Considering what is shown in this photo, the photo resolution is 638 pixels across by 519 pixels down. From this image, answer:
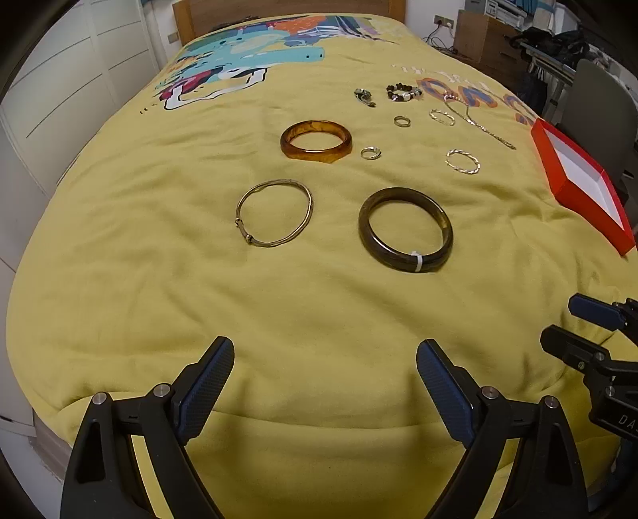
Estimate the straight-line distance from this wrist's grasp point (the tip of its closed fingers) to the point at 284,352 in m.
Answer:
0.03

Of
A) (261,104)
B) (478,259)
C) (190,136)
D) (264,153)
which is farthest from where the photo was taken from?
(261,104)

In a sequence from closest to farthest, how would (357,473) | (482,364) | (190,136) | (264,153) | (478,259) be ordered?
(357,473), (482,364), (478,259), (264,153), (190,136)

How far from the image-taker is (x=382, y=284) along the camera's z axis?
0.16m

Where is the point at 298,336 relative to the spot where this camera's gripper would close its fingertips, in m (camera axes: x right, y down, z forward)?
(-0.016, 0.005, 0.017)

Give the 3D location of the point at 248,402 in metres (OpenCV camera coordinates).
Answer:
(-0.046, 0.079, 0.128)

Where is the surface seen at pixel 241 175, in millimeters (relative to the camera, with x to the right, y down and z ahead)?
(-82, -96, 220)

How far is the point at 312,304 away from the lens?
6.15 inches

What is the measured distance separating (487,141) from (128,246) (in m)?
0.45

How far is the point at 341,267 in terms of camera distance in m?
0.17

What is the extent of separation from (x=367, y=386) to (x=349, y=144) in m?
0.22

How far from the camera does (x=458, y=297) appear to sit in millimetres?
148

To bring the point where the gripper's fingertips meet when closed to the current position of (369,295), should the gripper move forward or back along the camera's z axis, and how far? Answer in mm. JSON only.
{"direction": "forward", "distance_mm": 24}

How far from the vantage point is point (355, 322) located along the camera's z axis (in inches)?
5.85

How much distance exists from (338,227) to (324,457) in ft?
0.52

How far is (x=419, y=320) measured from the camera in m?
0.14

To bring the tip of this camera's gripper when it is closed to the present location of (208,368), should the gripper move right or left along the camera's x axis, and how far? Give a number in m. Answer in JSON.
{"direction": "left", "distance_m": 0.047}

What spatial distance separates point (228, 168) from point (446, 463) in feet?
1.03

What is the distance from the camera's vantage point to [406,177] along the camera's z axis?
0.20 metres

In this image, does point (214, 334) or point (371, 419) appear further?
point (214, 334)

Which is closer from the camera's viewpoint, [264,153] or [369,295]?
[369,295]

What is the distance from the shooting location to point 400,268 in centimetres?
16.0

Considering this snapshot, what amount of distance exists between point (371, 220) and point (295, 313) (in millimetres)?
90

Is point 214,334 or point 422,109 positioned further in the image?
point 422,109

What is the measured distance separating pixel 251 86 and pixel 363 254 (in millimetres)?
400

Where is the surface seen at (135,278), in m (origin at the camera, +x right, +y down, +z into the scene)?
(-0.172, 0.006, 0.175)

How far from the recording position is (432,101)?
29.3cm
